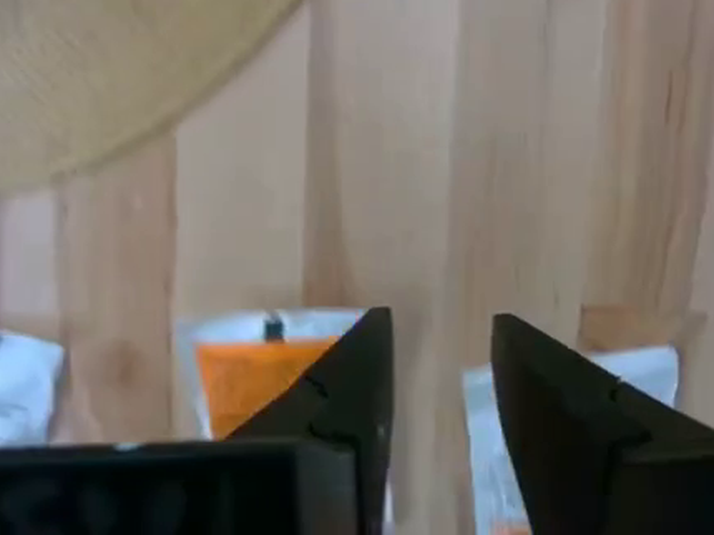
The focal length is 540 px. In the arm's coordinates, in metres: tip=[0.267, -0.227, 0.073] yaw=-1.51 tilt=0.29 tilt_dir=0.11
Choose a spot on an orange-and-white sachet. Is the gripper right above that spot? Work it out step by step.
Orange-and-white sachet: pixel (254, 377)
Going straight down, the gripper lands at: (433, 284)
Gap right in the image: about -0.060 m
Gap up in the image: about -0.032 m
Image right, in the arm's axes = (cos(yaw), sin(yaw)) = (cos(-1.51), sin(-1.51)) = (0.061, -0.998)
Image up, in the arm's axes = (-sin(yaw), cos(yaw)) = (0.998, 0.061)
Move = gap right * image right + gap up * image up = -0.060 * (0.061, -0.998) + (-0.032) * (0.998, 0.061) = (-0.036, 0.058) m
Goal = tip + move = (0.267, -0.227) + (-0.036, 0.058) = (0.231, -0.169) m
Distance to move = sqrt((-0.036)^2 + 0.058^2) = 0.068 m
Lined up (within 0.02 m)? 0.068 >= 0.02, so no
